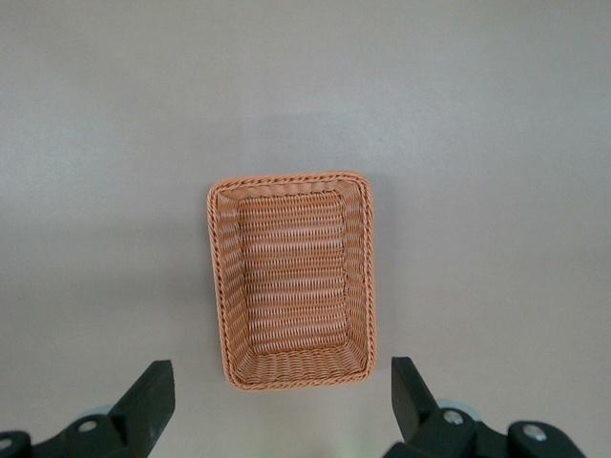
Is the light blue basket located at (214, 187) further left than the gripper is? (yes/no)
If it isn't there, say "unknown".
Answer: unknown
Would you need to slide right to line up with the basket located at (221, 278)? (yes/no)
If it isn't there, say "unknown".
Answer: no
